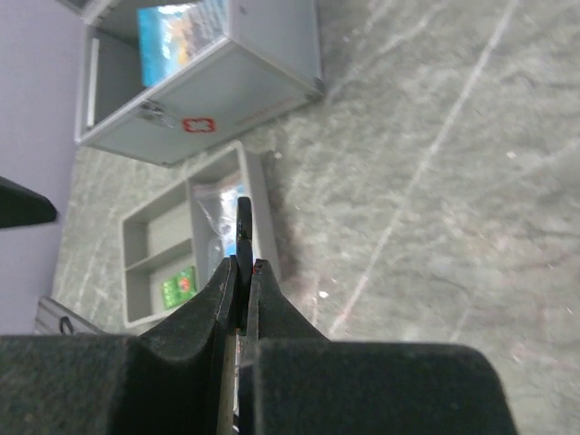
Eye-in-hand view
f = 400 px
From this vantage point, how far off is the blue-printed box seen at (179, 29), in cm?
41.2 centimeters.

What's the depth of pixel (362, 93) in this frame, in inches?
13.6 inches.

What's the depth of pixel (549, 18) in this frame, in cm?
26.4 centimeters.

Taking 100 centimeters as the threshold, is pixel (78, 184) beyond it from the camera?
No.

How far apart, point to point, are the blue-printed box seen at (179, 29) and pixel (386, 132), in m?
0.248 meters.

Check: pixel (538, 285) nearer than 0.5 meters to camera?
Yes.

